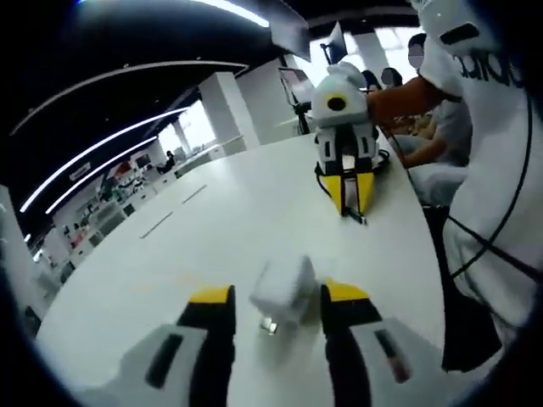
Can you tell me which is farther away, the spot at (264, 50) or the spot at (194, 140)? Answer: spot at (194, 140)
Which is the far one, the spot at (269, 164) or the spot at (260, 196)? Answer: spot at (269, 164)
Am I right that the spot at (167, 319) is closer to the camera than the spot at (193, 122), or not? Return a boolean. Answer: true
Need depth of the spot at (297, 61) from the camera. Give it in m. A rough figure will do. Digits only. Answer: 3.6
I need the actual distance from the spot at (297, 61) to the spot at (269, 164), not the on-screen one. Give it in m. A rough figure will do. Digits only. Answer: 4.8
